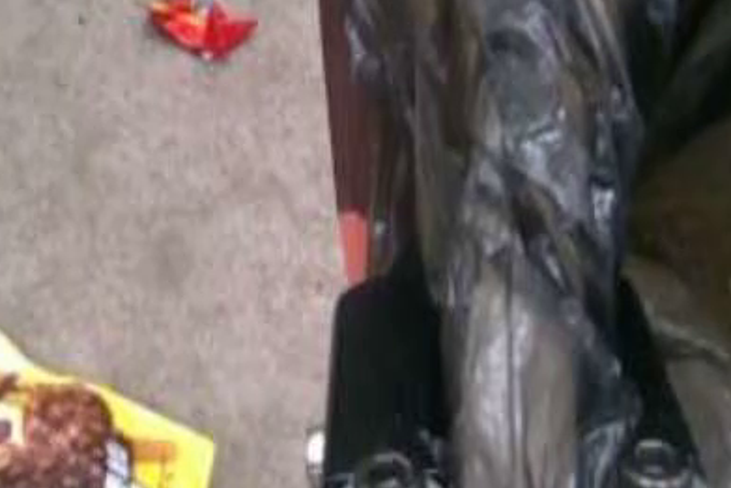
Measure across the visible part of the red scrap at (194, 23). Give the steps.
Physical span ≈ 6.5 cm
Edges: (150, 2), (241, 45)
Span in the image = √((241 - 150)² + (45 - 2)²) = 101 px
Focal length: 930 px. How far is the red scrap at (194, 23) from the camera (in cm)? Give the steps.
Distance from the camera = focal length × physical span / span in the image = 930 × 6.5 / 101 = 59.9 cm
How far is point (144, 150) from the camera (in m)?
0.569
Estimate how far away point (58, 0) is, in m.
0.616
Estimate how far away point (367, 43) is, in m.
0.152
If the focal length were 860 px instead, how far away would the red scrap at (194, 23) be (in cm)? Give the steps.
Distance from the camera = focal length × physical span / span in the image = 860 × 6.5 / 101 = 55.3 cm
